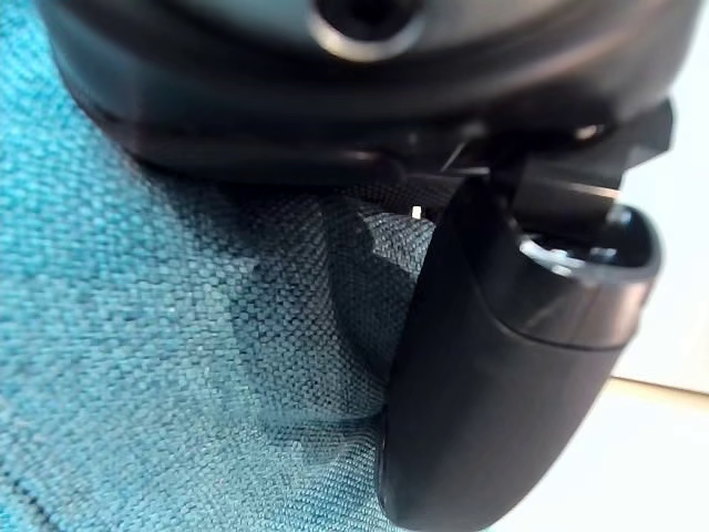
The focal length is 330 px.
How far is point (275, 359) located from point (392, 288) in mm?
32

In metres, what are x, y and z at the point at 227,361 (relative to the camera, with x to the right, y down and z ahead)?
(-0.029, 0.016, 0.068)

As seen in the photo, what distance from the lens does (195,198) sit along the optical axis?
0.206 feet

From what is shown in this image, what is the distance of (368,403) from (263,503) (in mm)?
35

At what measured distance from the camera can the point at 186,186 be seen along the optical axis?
6.2cm

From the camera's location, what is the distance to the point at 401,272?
81mm

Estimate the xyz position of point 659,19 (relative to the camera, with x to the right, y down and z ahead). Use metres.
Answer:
(0.035, -0.032, 0.038)

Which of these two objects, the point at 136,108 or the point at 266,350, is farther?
the point at 266,350

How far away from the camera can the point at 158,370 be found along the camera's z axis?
6.1 centimetres

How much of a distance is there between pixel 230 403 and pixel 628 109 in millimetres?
88

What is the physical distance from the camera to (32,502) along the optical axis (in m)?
0.052

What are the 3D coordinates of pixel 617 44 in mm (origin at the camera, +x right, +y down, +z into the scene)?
(30, -29, 39)

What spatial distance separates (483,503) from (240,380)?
0.061 m

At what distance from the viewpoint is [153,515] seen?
6.7cm

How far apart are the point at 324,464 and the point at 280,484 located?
0.011 metres

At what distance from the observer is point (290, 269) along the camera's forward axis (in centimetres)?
7.1

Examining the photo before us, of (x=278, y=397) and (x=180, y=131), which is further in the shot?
(x=278, y=397)

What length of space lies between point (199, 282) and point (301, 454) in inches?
1.99

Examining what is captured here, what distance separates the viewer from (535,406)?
6.3 centimetres

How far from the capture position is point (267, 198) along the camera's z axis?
0.068 metres

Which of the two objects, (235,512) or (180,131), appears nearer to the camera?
(180,131)
